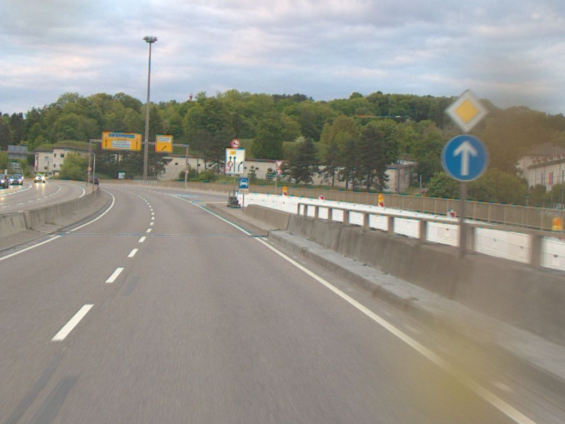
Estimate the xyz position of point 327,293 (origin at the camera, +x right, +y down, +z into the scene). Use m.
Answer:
(0.70, 1.22, 14.06)

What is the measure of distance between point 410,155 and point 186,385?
231 inches

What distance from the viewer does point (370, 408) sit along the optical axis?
6606mm

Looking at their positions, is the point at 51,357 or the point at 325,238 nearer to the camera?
the point at 51,357

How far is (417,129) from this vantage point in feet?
39.4

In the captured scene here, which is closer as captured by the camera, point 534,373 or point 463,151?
point 534,373

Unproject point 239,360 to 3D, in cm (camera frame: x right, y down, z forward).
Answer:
(-40, 133, 846)

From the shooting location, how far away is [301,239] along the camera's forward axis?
86.4 feet

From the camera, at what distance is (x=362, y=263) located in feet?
58.6

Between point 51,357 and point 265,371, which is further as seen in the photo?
point 51,357

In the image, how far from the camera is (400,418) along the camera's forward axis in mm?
6340

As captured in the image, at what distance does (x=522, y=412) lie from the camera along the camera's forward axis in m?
6.64

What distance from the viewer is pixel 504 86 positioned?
11.8 meters

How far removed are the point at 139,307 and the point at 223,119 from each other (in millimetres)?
47100

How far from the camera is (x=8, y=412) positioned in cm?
620

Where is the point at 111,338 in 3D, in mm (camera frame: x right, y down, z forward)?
(-1825, 1286, 9506)

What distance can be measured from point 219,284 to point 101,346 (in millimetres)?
6298

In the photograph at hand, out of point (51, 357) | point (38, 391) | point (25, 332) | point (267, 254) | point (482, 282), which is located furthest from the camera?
point (267, 254)

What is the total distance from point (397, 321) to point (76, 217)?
32810 millimetres

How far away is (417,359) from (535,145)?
449cm

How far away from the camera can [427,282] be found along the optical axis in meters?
13.3

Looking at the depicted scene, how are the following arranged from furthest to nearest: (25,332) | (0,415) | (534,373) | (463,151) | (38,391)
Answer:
(463,151) → (25,332) → (534,373) → (38,391) → (0,415)

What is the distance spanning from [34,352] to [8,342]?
712 millimetres
